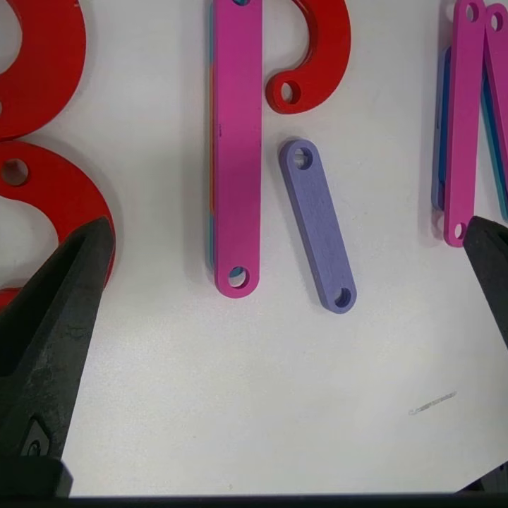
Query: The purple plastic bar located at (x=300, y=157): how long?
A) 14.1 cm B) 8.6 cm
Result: B
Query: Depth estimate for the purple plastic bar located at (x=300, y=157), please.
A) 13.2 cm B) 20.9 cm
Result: B
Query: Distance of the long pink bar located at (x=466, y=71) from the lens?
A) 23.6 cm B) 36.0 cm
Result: A
